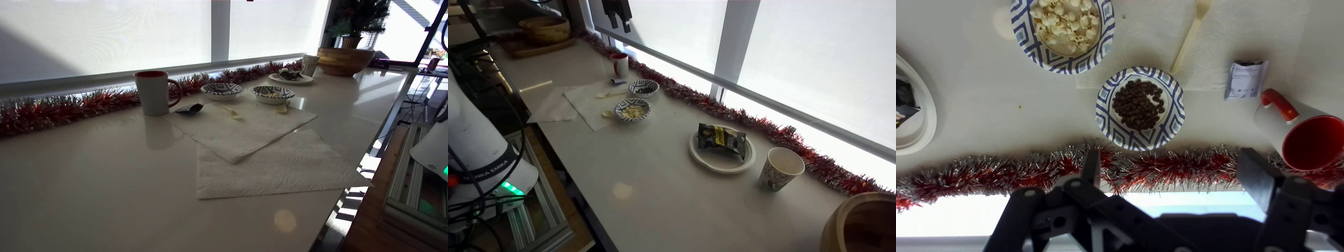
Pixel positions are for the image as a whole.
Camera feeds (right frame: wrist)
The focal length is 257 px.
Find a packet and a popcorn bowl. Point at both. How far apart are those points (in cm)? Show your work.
Packet: pixel (1244, 82), depth ≈ 41.8 cm
Popcorn bowl: pixel (1063, 65), depth ≈ 40.2 cm
Offset in the image plane ≈ 29.2 cm
Depth offset = 41.8 - 40.2 = 1.6 cm
Distance = √(offset in the image plane² + depth offset²) = √(29.2² + 1.6²) = 29.2 cm
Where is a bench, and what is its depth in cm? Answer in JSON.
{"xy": [983, 87], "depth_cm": 45.5}
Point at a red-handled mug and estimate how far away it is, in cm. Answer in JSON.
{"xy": [1290, 127], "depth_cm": 36.2}
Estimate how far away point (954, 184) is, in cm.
50.4
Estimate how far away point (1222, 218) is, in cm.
9.6
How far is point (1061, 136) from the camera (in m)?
0.494
